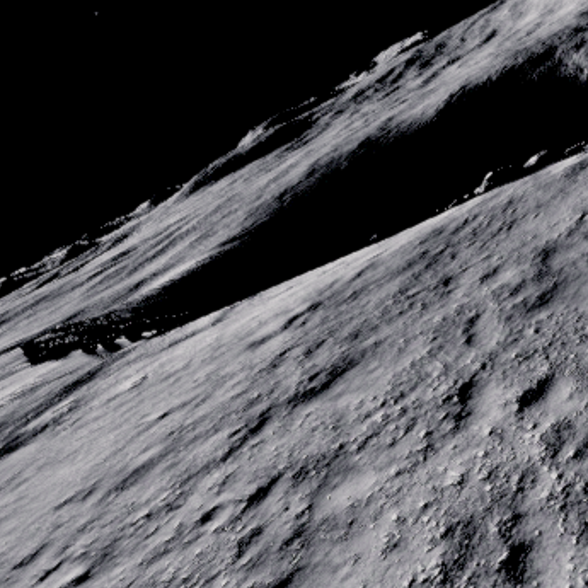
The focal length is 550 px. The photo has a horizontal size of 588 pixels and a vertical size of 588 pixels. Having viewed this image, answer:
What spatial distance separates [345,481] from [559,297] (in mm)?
4353

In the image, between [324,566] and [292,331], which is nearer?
[324,566]

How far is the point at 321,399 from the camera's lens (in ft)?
32.9

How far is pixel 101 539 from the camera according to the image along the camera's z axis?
396 inches

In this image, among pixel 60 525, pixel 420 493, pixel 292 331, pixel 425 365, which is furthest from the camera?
pixel 292 331

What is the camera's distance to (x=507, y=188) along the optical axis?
16408 mm

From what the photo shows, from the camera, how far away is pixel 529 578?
5.07 m

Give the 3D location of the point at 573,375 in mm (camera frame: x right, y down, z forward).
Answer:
(3510, 981, 6872)

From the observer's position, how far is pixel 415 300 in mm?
11574

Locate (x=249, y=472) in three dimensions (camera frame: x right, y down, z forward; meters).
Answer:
(-0.65, 2.72, 9.23)

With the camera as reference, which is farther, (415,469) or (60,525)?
(60,525)

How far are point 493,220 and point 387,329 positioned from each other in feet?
15.1

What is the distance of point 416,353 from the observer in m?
9.55

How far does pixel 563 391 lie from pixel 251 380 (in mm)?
7249

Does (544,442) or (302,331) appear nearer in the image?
(544,442)

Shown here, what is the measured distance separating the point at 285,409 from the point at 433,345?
117 inches

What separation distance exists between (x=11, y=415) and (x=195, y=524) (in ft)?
57.6

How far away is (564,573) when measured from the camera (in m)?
4.92

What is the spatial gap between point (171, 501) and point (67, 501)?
363 centimetres

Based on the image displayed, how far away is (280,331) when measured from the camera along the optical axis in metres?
14.6

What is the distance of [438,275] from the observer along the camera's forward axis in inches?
477

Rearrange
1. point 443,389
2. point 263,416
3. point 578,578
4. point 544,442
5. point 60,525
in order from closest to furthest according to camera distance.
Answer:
point 578,578 < point 544,442 < point 443,389 < point 263,416 < point 60,525

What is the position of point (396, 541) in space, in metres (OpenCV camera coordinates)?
(1.12, 2.57, 6.29)
